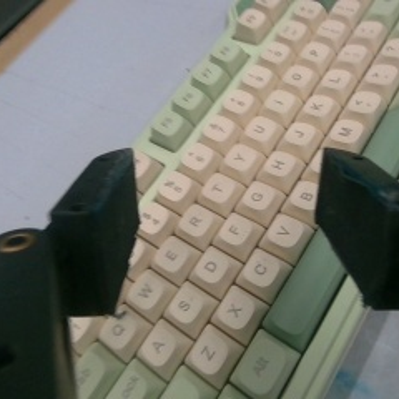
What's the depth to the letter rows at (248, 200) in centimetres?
16.2cm.
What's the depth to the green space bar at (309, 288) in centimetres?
13.7cm.
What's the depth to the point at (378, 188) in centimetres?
8.3cm.
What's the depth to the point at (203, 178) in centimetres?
17.6cm.
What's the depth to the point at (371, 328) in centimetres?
14.8cm.
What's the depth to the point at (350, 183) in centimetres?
9.2cm.
